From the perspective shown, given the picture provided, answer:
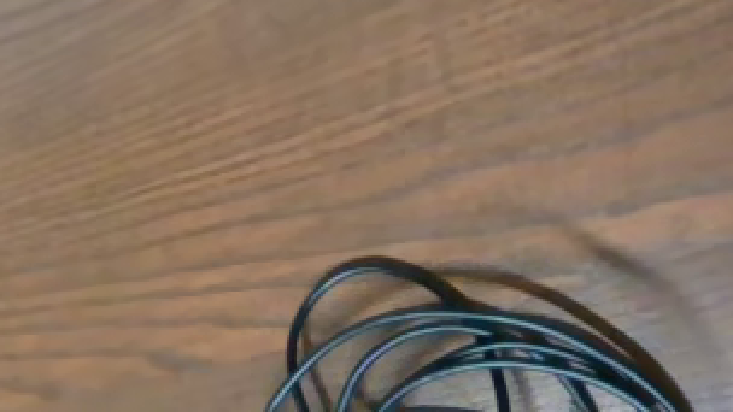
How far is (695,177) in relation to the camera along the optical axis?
10.94 inches

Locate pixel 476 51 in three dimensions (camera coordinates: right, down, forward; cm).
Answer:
(4.3, -6.0, 31.2)

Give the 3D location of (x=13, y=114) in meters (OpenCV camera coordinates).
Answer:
(-0.194, -0.050, 0.418)

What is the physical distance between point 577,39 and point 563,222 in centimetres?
6.8

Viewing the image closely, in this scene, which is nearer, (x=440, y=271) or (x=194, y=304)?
(x=440, y=271)

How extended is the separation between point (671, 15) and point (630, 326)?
111 mm

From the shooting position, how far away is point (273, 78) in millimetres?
350

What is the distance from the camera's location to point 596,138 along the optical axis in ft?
0.958

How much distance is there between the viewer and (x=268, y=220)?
349mm

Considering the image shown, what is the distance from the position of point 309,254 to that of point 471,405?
9.3cm

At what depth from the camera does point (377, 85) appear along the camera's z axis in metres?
0.329

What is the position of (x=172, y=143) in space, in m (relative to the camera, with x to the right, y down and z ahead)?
(-0.094, -0.030, 0.372)

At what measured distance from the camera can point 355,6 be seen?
33.4 centimetres

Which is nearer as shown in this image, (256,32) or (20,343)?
(256,32)

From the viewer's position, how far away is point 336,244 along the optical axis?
13.18 inches

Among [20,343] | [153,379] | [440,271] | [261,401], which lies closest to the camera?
[440,271]

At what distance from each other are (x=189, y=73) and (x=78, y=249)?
0.110m

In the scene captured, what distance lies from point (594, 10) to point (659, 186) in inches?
2.71

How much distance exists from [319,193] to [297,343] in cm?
6.6

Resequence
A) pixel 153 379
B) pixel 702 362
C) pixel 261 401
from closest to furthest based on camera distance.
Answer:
pixel 702 362, pixel 261 401, pixel 153 379

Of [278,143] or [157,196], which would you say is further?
[157,196]

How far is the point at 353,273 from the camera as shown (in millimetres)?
328

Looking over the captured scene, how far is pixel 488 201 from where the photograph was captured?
308 mm
